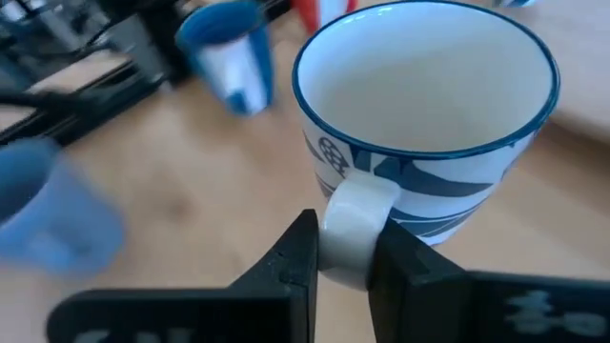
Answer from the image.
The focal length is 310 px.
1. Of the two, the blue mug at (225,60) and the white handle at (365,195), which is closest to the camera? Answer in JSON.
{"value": "white handle"}
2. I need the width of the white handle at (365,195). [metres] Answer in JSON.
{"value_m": 0.016}
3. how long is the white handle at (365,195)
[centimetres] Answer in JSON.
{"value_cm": 3.3}
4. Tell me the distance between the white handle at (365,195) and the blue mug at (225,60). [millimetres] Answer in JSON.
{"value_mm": 235}
